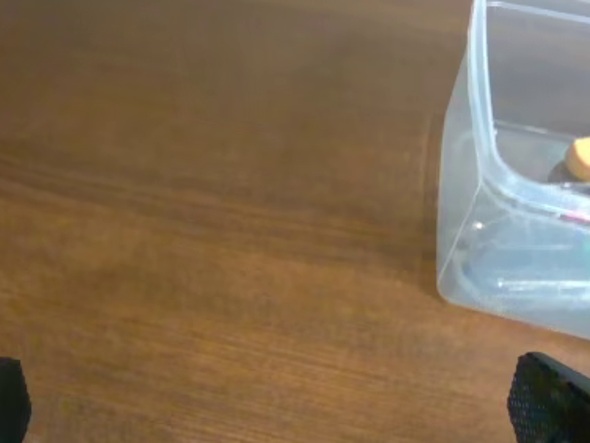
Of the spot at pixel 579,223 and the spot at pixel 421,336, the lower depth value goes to the spot at pixel 579,223.
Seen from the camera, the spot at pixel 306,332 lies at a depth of 9.8 inches.
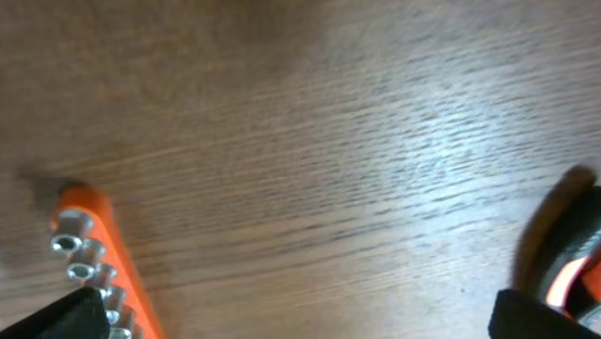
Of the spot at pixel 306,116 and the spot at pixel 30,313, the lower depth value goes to the spot at pixel 306,116.
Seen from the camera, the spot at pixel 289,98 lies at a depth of 5.0 inches.
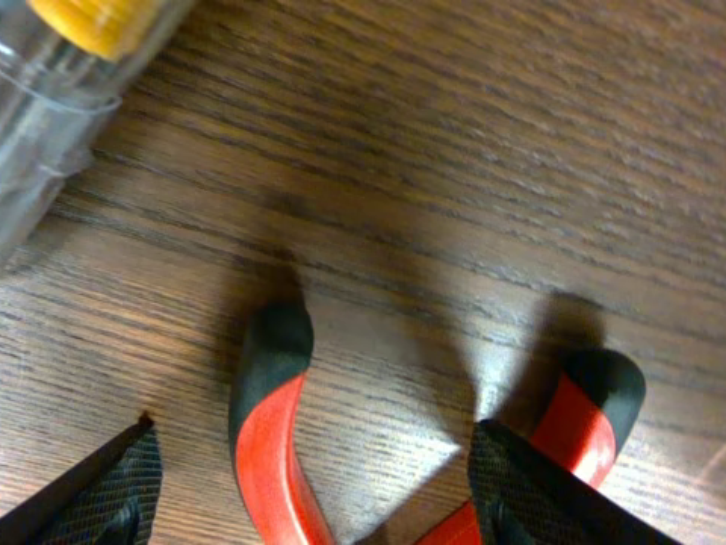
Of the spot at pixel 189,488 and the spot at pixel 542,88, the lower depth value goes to the spot at pixel 542,88.
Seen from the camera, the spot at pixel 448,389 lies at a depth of 3.8 inches.
